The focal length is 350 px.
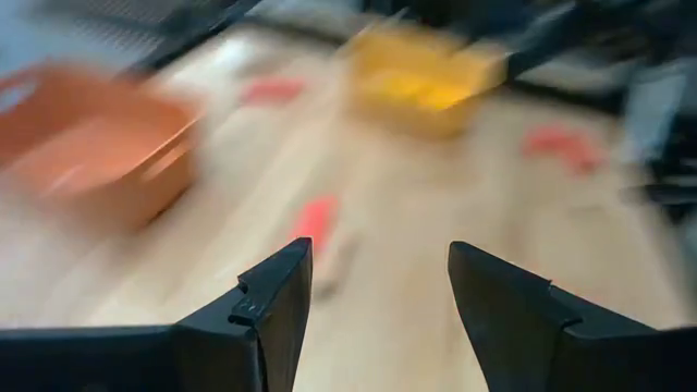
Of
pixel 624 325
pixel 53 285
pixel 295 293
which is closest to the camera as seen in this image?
pixel 624 325

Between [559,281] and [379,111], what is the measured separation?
1.014 ft

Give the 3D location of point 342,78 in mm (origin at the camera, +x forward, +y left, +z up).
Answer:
(594, 15, 203)

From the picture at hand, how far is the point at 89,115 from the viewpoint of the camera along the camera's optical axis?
41.7cm

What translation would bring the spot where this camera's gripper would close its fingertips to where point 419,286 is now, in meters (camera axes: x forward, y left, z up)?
(0.224, -0.055, -0.064)

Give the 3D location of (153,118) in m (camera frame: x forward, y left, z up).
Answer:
(0.394, 0.223, 0.092)

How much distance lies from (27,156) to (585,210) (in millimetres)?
647

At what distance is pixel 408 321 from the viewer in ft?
1.007

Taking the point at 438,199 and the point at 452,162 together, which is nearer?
the point at 438,199

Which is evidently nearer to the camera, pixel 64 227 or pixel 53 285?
pixel 53 285

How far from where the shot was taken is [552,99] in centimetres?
62.7

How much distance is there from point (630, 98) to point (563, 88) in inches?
4.03

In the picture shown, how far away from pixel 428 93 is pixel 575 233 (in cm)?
30.7

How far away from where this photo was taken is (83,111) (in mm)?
413

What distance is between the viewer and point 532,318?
0.068m

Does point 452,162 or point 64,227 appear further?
point 452,162

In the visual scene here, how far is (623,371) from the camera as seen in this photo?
0.049m

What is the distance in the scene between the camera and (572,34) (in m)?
0.540

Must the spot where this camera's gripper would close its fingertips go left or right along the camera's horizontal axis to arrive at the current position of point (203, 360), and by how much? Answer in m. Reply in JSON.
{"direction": "left", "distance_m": 0.030}

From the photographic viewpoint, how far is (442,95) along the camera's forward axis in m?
0.579

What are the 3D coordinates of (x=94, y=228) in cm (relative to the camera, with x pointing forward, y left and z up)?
(32.9, 24.2, -2.7)

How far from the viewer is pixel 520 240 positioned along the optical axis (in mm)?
393

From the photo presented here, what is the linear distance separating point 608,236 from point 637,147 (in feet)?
0.701

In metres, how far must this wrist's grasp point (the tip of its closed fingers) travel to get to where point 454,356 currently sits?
0.225

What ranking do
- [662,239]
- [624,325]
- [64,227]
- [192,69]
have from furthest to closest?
1. [192,69]
2. [662,239]
3. [64,227]
4. [624,325]

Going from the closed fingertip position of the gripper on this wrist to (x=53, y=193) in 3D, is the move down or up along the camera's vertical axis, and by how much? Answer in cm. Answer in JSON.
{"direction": "up", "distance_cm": 2.5}

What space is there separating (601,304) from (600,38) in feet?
1.341
